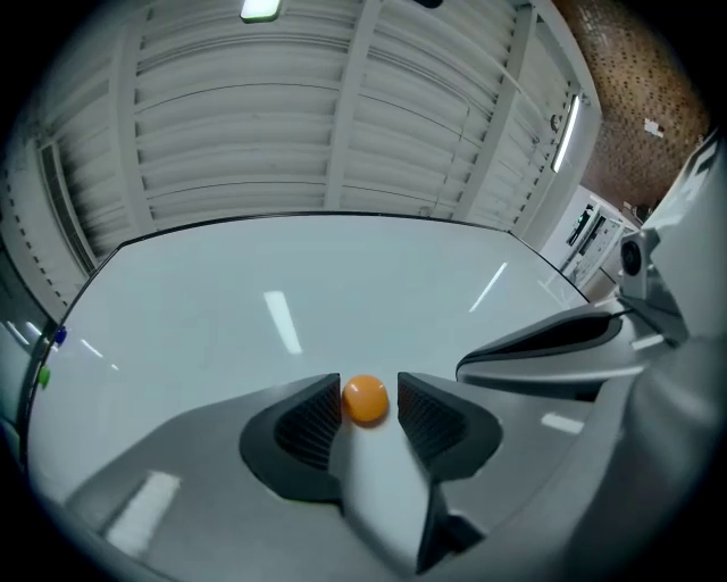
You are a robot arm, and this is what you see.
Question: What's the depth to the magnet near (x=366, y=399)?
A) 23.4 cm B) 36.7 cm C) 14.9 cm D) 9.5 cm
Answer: D

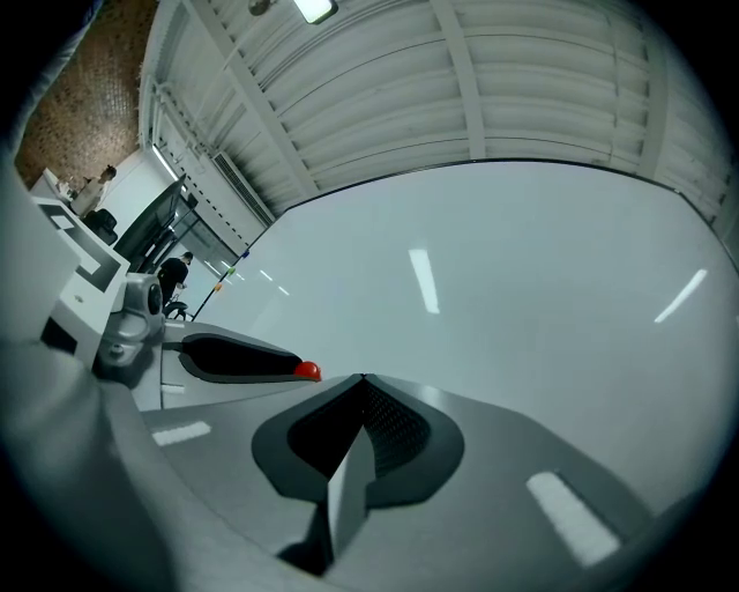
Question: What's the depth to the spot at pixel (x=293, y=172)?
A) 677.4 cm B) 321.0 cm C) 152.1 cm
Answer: C

